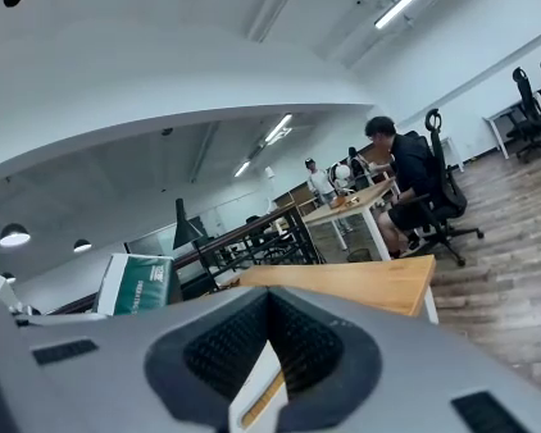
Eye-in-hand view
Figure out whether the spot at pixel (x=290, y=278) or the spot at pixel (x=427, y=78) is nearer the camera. Checking the spot at pixel (x=427, y=78) against the spot at pixel (x=290, y=278), the one with less depth is the spot at pixel (x=290, y=278).
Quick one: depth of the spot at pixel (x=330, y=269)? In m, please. From the lens, the spot at pixel (x=330, y=269) is about 0.64 m away.
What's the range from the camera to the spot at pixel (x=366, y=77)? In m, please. From the look of it, the spot at pixel (x=366, y=77) is 3.47 m from the camera.
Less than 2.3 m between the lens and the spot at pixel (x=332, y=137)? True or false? False.
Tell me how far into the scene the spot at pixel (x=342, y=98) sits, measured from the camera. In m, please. The depth of the spot at pixel (x=342, y=98) is 2.90 m.
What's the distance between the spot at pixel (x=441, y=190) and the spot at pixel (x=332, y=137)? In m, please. In the real scene, the spot at pixel (x=441, y=190) and the spot at pixel (x=332, y=137) are separated by 4.15 m, point to point.
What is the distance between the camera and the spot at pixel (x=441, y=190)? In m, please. The spot at pixel (x=441, y=190) sits 1.20 m from the camera.
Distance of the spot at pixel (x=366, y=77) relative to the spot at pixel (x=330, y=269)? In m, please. As the crow flies, the spot at pixel (x=330, y=269) to the spot at pixel (x=366, y=77) is 4.76 m.
